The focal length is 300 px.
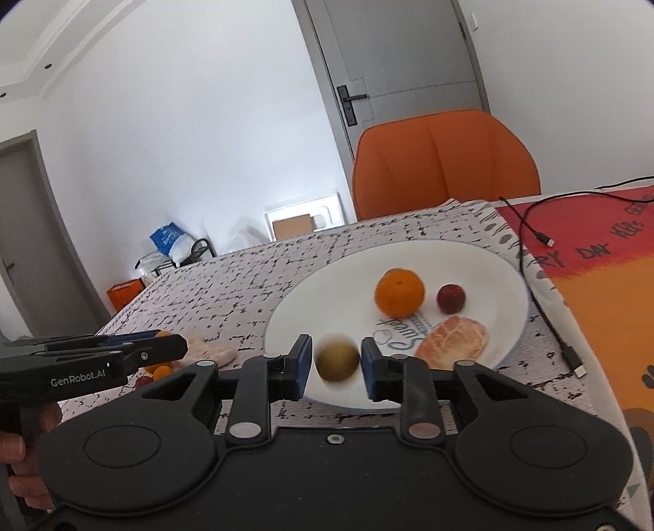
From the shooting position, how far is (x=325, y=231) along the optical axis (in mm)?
525

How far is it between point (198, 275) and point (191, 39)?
176.9cm

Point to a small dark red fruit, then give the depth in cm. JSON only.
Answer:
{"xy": [451, 298], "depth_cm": 23.6}

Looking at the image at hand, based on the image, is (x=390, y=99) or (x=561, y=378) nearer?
(x=561, y=378)

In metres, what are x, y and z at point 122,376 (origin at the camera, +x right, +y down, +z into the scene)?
(-0.113, 0.056, 0.125)

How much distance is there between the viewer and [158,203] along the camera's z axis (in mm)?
1878

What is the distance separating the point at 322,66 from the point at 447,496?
1749 millimetres

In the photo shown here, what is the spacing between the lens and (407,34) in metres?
1.232

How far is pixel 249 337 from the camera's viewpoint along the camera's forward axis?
30.5 centimetres

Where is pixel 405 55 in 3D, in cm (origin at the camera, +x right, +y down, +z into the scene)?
(36.7, -113.8, 129.3)

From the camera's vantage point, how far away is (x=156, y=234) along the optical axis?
69.11 inches

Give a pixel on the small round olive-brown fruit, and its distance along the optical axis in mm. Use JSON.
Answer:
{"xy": [338, 358], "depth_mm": 120}

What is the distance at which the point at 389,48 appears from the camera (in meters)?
1.286

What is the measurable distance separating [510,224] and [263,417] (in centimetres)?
38.6

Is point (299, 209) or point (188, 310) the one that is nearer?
point (188, 310)

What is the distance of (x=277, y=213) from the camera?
1.796 meters

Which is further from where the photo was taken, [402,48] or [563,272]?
[402,48]

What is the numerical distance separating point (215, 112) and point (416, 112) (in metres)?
1.168

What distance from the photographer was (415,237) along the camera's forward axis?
393mm
